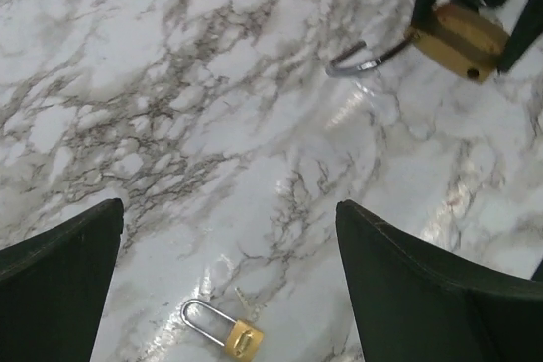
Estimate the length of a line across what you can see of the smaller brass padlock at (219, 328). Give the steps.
Physical size ≈ 7.5 cm
Edge pixels: (183, 306), (257, 351)
Apparent size = √((257 - 183)² + (351 - 306)²) = 87 px
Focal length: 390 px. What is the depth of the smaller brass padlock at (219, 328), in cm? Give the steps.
Depth = focal length · physical size / apparent size = 390 · 7.5 / 87 = 33.6 cm
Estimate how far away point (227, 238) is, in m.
0.367
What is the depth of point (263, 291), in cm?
35.0
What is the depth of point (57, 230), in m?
0.113
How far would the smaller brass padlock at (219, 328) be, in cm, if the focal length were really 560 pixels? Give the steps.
Depth = focal length · physical size / apparent size = 560 · 7.5 / 87 = 48.3 cm
